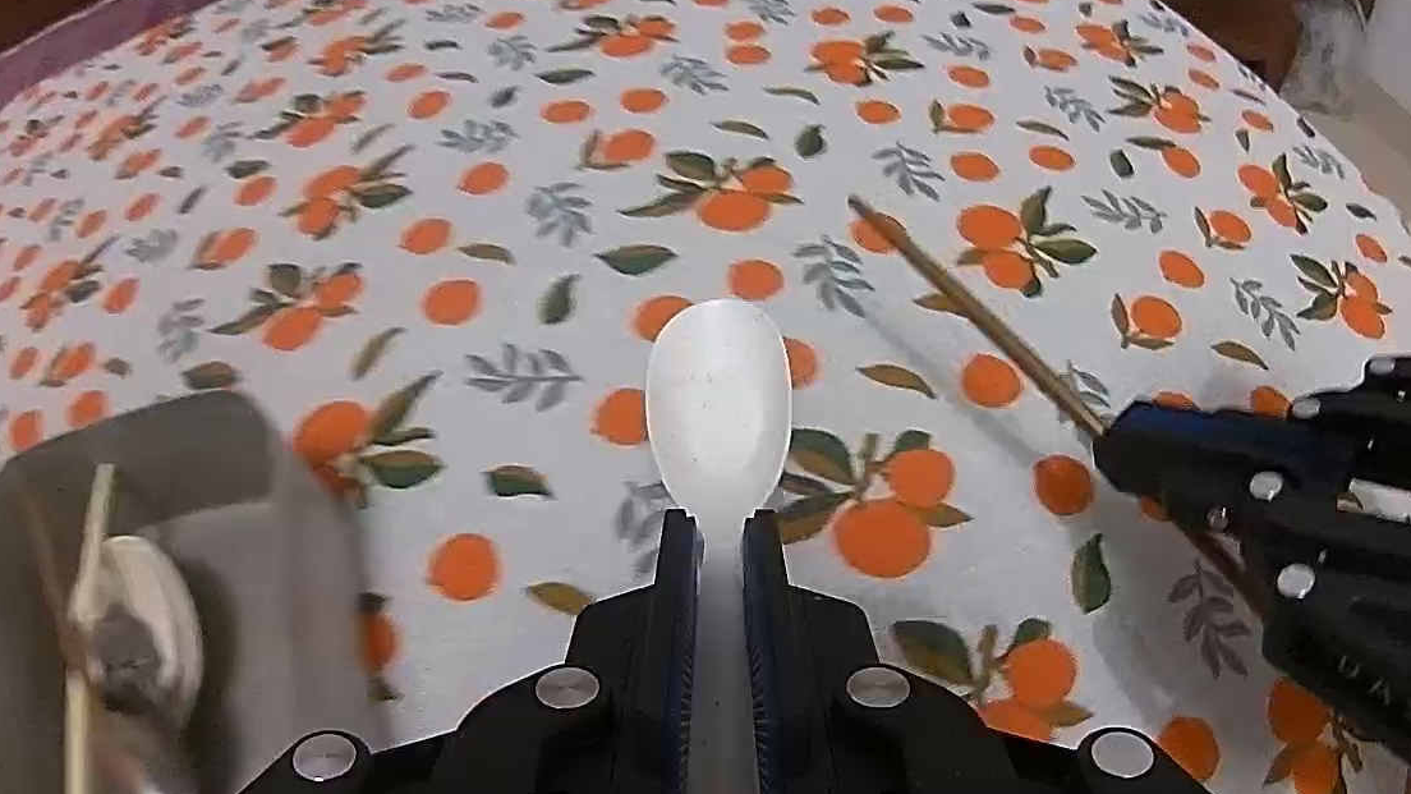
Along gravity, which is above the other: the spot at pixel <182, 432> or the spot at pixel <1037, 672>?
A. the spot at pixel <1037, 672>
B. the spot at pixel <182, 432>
B. the spot at pixel <182, 432>
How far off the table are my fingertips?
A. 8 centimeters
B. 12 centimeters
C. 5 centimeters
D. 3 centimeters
A. 8 centimeters
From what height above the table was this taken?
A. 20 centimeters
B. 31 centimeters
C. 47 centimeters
A. 20 centimeters
